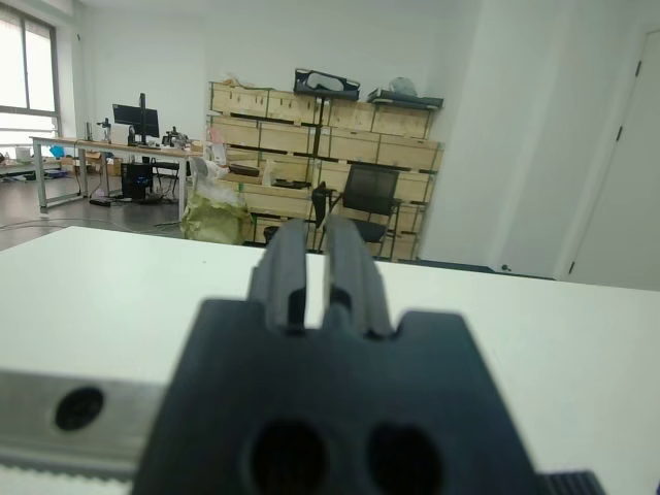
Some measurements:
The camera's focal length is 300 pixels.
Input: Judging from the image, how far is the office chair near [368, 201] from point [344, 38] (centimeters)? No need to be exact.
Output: It's about 175 centimeters.
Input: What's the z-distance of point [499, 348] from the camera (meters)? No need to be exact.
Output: Maybe 0.39 meters.
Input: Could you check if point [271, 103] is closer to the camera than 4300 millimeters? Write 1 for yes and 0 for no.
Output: 1
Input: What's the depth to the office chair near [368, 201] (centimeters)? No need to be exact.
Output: Looks like 263 centimeters.
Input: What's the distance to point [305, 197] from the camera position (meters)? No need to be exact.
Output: Point [305, 197] sits about 2.74 meters away.
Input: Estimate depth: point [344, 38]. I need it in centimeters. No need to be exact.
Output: I'd estimate 302 centimeters.
